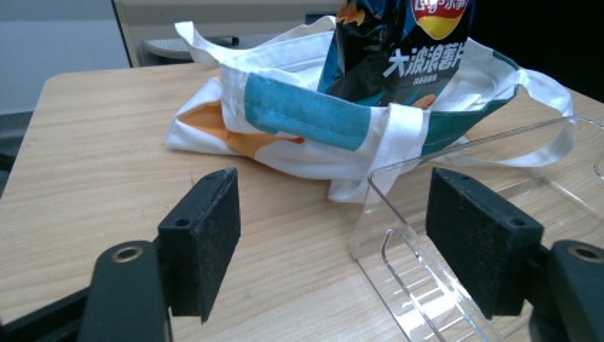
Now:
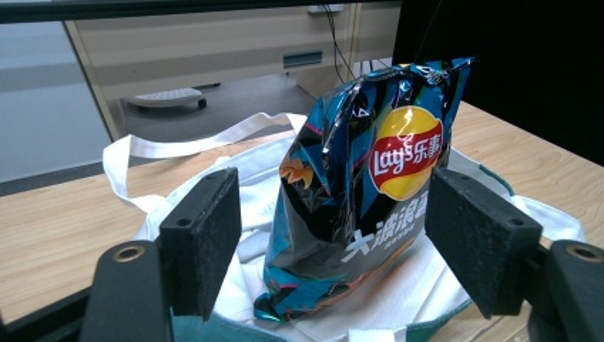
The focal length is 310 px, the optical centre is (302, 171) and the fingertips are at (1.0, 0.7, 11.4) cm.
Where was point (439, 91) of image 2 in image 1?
out of view
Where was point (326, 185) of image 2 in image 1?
[379, 13]
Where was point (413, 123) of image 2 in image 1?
out of view
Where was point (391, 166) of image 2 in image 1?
[427, 5]
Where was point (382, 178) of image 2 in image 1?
[420, 14]
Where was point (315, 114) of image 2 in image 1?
out of view
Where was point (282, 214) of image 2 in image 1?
[334, 53]
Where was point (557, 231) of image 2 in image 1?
[551, 98]
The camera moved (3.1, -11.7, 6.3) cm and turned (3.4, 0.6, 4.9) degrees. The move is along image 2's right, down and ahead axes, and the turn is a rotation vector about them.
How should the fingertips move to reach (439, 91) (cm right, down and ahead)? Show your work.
Same point in image 1: out of view, so can't triangulate
Estimated depth ≈ 19.3 cm
Right of the camera = (x − centre x) × depth / focal length = (439 − 302) × 19.3 / 310 = 8.5 cm
Down from the camera = (y − centre y) × depth / focal length = (91 − 171) × 19.3 / 310 = -5.0 cm
Offset = (right, down, depth) − fingertips = (8.5, -5.0, 19.3) − (1.0, 0.7, 11.4) = (7.5, -5.7, 7.9) cm
Is that point where the fingertips would close? no
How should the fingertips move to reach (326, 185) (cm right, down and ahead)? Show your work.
Same point in image 1: (379, 13)
Lens distortion: small
Without the rotation = (379, 13) rotated by (-3.4, -0.6, -4.9) degrees = (361, 30)
Disparity in y = 30 − 185 = -155 px
Pixels from centre = 30 − 171 = -141 px
Depth = (focal length × move down − pixels from centre × move ahead) / disparity = (310 × (-11.7) − (-141) × 6.3) / (-155) = (-3627 − (-888.3)) / (-155) = -2738.7 / (-155) = 17.7 cm
Right of the camera = (x − centre x) × depth / focal length = (326 − 302) × 17.7 / 310 = 1.4 cm
Down from the camera = (y − centre y) × depth / focal length = (185 − 171) × 17.7 / 310 = 0.8 cm
Offset = (right, down, depth) − fingertips = (1.4, 0.8, 17.7) − (1.0, 0.7, 11.4) = (0.4, 0.1, 6.3) cm
Is that point where the fingertips would close? no
